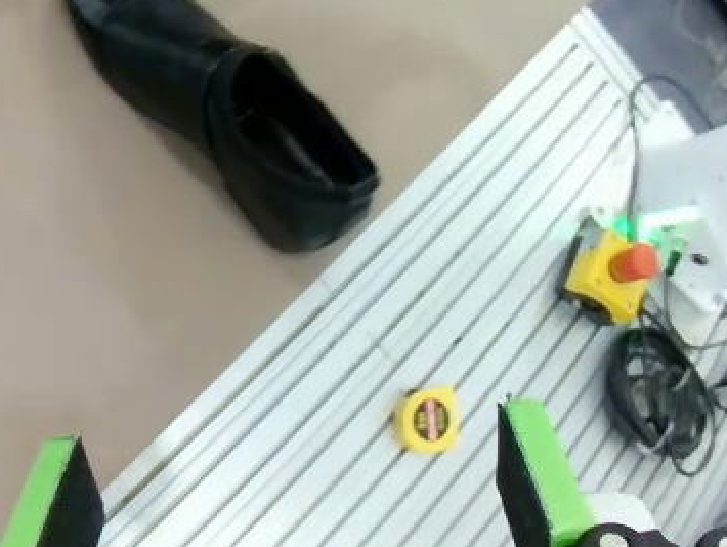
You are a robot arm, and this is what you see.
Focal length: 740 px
Looking through the camera, the yellow tape measure at (x=426, y=423) is about 68 centimeters away.
The camera is separated from the lone shoe at (x=224, y=101) by 42 centimeters.
Measured from the camera, the spot at pixel (x=390, y=322) is 70 centimeters away.
The spot at pixel (x=437, y=31) sits 61 centimeters from the camera.
Measured from the camera, the spot at pixel (x=91, y=357) is 44 centimeters away.
